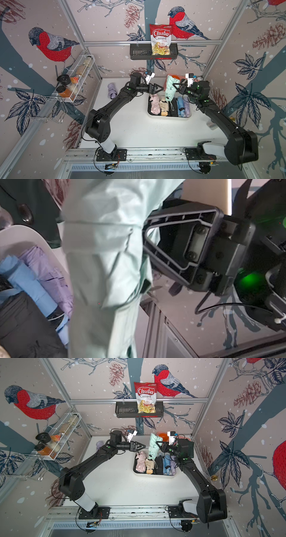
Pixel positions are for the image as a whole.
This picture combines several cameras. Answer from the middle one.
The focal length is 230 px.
1. Could you work out the distance between the spot at pixel [5, 352] and the spot at pixel [110, 250]?
1: 21.8 cm
2: 38.1 cm
1: 21.8 cm
2. Is the spot at pixel [24, 216] out past 100 cm from the camera?
1: No
2: Yes
1: No
3. The spot at pixel [207, 328] and the spot at pixel [281, 215]: distance?
1: 64.5 cm
2: 17.8 cm
3: 33.9 cm
1: 64.5 cm
4. Distance from camera to the spot at pixel [14, 266]: does it exceed 70 cm?
1: Yes
2: No
2: No
5. Tell me the distance between the camera and the spot at pixel [5, 352].
1: 38.6 cm
2: 24.7 cm
3: 60.2 cm
4: 15.8 cm
2: 24.7 cm
6. Let me know the depth of the spot at pixel [281, 215].
1: 25.3 cm
2: 52.4 cm
3: 12.2 cm
1: 25.3 cm
7. Which is farther out, the spot at pixel [110, 250] or the spot at pixel [207, 328]?
1: the spot at pixel [207, 328]
2: the spot at pixel [110, 250]
1: the spot at pixel [207, 328]
